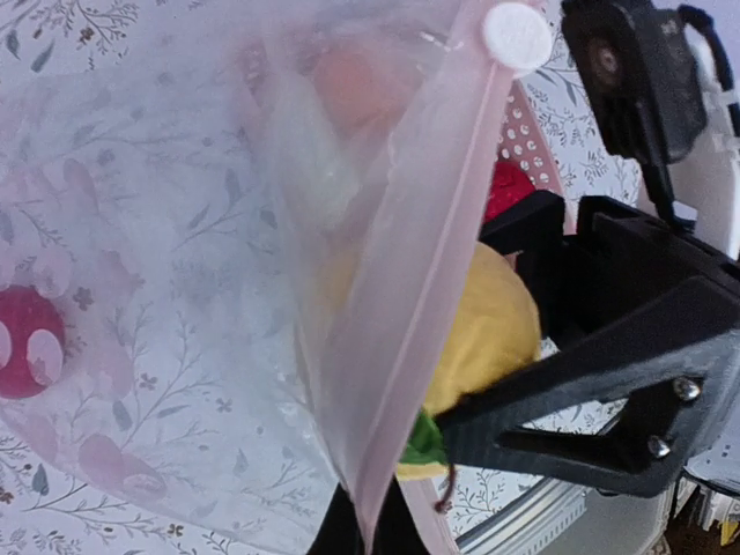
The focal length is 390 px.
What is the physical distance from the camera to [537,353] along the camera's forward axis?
97 mm

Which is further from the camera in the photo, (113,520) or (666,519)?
(666,519)

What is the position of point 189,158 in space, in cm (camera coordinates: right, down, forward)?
(-13.2, -8.4, 26.6)

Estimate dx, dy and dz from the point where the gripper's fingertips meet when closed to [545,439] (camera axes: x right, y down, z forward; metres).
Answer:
(0.046, -0.008, -0.005)

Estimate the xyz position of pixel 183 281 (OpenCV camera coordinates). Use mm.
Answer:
(-134, 7, 268)

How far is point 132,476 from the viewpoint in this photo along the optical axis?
9.88 inches

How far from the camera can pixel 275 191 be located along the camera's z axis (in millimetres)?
292

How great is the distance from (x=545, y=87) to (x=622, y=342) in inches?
17.12

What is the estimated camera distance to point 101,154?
23.9 cm

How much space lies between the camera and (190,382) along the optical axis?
10.68 inches

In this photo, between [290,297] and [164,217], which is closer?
[164,217]

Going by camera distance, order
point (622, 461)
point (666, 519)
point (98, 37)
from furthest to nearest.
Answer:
point (666, 519) > point (98, 37) > point (622, 461)

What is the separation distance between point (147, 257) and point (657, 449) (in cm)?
30.2

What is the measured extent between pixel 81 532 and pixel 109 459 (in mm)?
90

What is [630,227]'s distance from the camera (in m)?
0.113

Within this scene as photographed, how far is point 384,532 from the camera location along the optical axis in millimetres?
62

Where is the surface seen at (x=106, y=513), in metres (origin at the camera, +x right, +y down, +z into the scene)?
(-0.219, 0.204, 0.240)

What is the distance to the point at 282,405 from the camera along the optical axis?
299 millimetres

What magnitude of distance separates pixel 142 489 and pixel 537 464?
0.310 meters

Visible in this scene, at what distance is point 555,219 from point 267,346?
0.226m

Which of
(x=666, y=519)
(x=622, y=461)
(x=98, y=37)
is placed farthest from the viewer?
(x=666, y=519)

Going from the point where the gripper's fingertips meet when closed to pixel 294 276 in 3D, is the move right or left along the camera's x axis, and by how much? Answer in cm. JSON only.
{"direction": "left", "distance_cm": 5.6}

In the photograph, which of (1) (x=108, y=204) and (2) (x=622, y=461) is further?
(1) (x=108, y=204)

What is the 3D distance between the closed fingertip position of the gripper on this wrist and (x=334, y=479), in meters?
0.263

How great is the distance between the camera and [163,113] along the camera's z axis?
255 millimetres

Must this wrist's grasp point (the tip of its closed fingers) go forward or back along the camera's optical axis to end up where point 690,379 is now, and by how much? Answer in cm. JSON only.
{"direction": "back", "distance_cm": 2.5}

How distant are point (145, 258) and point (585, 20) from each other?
28.9cm
